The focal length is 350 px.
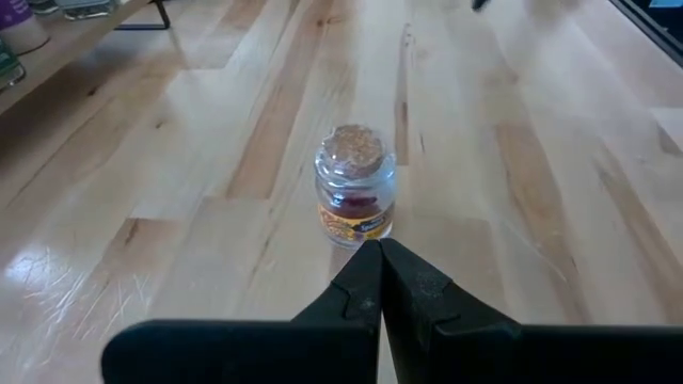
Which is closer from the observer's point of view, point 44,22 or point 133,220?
point 133,220

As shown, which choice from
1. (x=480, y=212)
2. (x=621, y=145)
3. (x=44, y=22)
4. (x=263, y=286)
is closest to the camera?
(x=263, y=286)

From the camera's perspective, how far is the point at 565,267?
176 mm

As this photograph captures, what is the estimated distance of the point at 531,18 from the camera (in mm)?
371

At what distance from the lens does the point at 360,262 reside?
0.281 ft

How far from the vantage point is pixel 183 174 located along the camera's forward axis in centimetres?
23.7

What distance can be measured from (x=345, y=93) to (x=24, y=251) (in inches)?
9.50

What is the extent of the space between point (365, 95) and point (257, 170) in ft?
0.377

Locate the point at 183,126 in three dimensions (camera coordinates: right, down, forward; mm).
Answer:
(-128, -55, 274)

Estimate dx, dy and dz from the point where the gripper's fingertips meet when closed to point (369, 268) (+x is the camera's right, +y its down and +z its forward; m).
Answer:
(-0.004, -0.002, -0.028)

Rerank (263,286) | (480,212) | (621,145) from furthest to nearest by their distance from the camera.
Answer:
(621,145), (480,212), (263,286)

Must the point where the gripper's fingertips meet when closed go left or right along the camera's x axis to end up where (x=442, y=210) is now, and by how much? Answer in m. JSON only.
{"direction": "right", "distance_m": 0.048}

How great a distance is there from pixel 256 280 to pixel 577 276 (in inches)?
6.45

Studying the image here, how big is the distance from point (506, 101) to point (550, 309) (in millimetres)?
173

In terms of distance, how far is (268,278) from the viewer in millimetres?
181

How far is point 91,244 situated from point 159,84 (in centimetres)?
17.8

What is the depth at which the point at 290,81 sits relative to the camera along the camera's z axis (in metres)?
0.310

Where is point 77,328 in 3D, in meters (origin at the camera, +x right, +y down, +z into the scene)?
(-0.131, 0.066, 0.168)

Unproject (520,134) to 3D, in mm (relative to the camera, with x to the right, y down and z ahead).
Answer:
(126, -43, 246)

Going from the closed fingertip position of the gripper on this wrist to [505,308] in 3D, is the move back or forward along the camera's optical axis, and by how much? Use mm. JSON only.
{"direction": "forward", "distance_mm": 54}

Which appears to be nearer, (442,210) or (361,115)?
(442,210)

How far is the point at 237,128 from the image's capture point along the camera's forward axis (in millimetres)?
268

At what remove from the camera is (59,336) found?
166 mm

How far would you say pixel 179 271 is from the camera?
0.186 meters

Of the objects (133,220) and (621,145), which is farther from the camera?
(621,145)

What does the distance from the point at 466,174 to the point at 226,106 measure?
19.9 centimetres

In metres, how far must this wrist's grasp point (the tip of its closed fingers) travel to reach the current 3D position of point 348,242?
0.069
